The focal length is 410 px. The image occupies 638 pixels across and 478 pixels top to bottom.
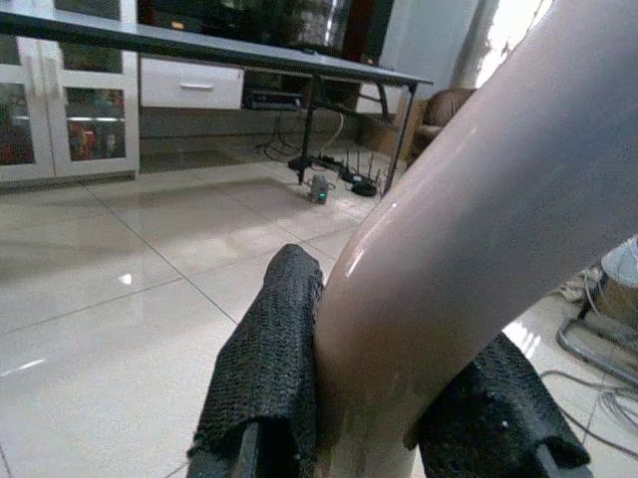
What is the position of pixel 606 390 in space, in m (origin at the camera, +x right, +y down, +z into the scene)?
(0.776, 0.424, 1.092)

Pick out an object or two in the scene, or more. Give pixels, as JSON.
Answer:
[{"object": "dustpan handle", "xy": [469, 229]}]

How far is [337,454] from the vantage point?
0.070m

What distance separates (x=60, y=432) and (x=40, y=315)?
34.8 centimetres

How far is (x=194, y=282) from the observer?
3.893 ft

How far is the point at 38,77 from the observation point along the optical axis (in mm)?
1388

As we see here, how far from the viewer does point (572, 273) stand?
0.068 metres

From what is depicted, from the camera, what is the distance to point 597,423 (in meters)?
0.978

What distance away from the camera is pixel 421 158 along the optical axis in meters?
0.065

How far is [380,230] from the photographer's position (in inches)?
2.39

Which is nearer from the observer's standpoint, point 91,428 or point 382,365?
point 382,365

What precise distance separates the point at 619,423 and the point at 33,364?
1.361 m

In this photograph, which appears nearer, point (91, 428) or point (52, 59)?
point (91, 428)

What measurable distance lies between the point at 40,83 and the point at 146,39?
2.656 ft

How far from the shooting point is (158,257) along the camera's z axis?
1269 millimetres

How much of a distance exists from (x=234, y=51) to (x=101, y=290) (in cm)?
71.3

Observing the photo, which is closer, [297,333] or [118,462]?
[297,333]

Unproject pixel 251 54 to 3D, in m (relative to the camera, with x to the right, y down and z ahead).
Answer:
(-0.167, -0.443, 0.992)
